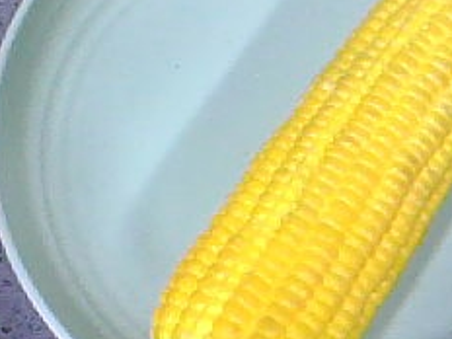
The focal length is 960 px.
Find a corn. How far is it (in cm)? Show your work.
Position in the image: (267, 306)
Edge pixels: (298, 106), (441, 201)
Size in the image = sqrt((441 - 298)^2 + (201 - 106)^2) = 172 px
Actual size ≈ 4.6 cm
Distance from the camera = focal length * actual size / size in the image = 960 * 4.6 / 172 = 25.7 cm
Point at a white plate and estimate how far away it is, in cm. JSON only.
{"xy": [176, 30], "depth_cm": 31.6}
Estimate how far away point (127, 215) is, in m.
0.293
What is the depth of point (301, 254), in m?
0.245
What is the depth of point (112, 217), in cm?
29.2
